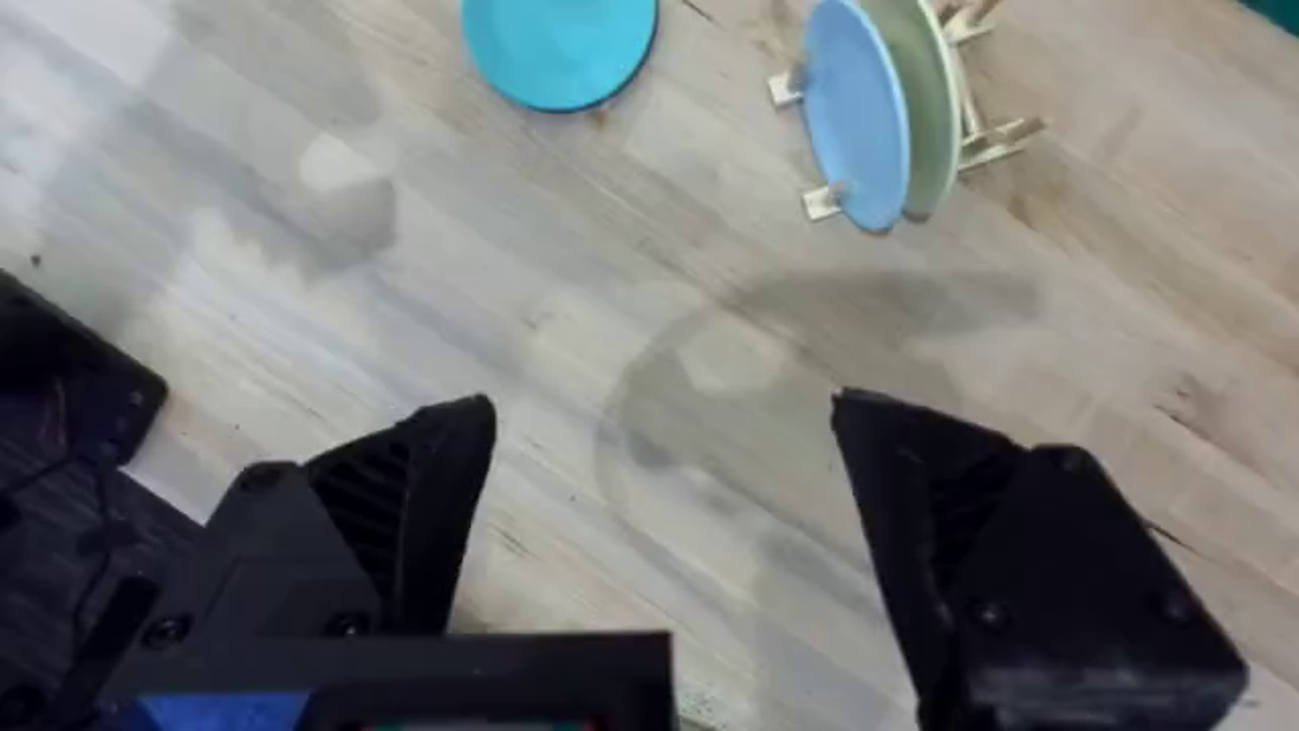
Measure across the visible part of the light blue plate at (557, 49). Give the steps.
True span ≈ 10.3 cm
Opposite edges: (471, 55), (646, 55)
Span in the image = 646 − 471 = 175 px
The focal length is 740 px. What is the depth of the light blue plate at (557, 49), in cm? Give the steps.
Distance = focal length × true span ÷ span in the image = 740 × 10.3 ÷ 175 = 43.6 cm
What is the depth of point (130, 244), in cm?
47.7
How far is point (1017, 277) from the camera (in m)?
0.432
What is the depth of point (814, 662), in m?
0.468
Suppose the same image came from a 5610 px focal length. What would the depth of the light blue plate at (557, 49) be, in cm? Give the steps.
Distance = focal length × true span ÷ span in the image = 5610 × 10.3 ÷ 175 = 330.2 cm
